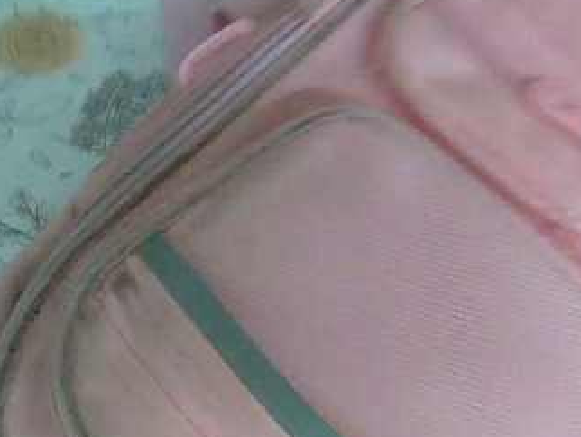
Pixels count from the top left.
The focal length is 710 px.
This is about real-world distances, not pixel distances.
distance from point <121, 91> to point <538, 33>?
About 16.0 centimeters.
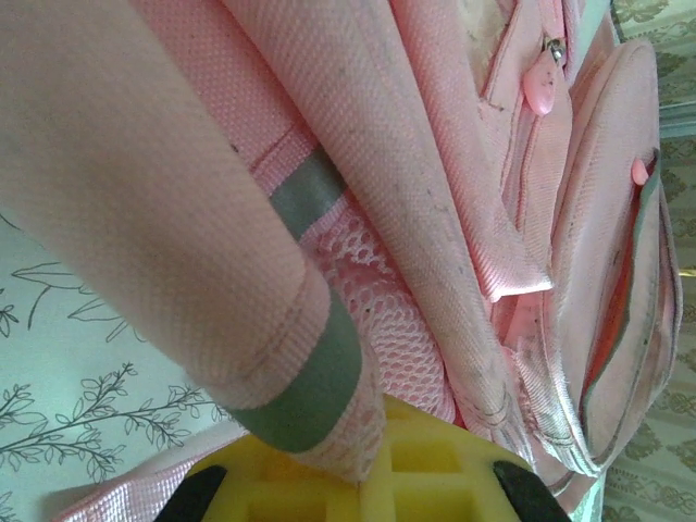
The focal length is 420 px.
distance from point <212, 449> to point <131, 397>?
About 3.8 centimeters.
